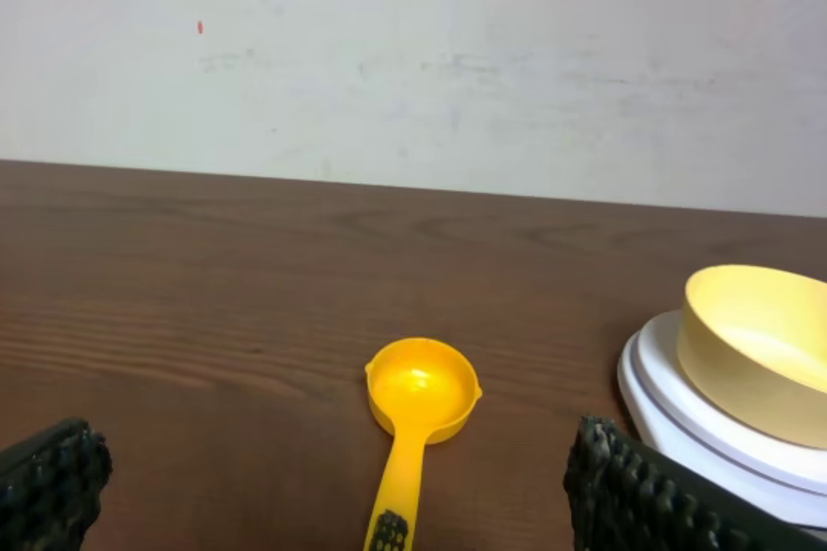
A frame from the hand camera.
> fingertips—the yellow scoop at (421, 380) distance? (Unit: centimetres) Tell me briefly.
Looks like 22.9 centimeters.
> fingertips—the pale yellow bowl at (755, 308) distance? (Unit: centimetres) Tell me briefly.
Looks like 34.2 centimeters.
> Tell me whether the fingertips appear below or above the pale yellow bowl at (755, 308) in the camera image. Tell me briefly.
The fingertips appear below the pale yellow bowl at (755, 308) in the camera image.
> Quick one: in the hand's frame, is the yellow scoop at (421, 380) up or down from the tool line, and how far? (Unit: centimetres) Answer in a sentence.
Move 12.7 centimeters down.
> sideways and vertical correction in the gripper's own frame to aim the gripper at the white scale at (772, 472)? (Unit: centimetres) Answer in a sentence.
The gripper should go 21.9 centimeters right and 12.7 centimeters down.
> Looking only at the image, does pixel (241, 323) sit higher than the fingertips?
Yes.
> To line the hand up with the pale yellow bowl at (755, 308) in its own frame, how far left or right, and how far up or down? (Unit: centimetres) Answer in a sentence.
You'd move 26.3 centimeters right and 8.4 centimeters down.
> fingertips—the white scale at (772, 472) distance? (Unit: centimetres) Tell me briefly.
Looks like 27.6 centimeters.
